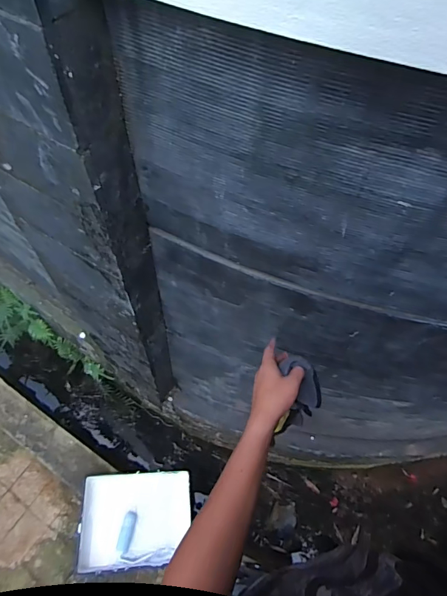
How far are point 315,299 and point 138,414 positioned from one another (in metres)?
1.48

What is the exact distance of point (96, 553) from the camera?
1.28 m

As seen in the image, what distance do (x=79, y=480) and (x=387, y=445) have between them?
1.15 meters

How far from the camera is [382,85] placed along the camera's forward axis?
0.38m

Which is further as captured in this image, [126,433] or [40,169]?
[126,433]

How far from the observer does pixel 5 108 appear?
53.1 centimetres

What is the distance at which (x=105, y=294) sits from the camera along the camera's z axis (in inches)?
36.26

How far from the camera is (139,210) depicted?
2.305 feet

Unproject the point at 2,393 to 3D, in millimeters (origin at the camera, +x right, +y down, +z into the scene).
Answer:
(-832, 360, 1516)

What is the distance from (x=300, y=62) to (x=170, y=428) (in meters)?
1.79

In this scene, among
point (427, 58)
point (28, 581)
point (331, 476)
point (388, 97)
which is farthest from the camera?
point (331, 476)

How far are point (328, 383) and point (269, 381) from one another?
0.51 m

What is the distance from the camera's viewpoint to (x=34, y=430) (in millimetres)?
1461

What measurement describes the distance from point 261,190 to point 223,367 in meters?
0.72

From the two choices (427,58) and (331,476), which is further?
(331,476)

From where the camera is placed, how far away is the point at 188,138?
1.734 ft

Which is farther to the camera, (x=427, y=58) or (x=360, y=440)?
(x=360, y=440)

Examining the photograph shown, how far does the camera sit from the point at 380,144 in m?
0.43

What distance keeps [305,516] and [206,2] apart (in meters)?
1.92

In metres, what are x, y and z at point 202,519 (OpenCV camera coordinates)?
(-0.026, 0.272, 0.493)

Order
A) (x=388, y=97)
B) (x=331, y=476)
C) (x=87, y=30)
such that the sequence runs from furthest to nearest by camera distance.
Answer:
1. (x=331, y=476)
2. (x=87, y=30)
3. (x=388, y=97)

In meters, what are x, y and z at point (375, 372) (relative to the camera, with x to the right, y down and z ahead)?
(0.343, 0.168, 0.910)

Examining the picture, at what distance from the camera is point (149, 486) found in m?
1.35
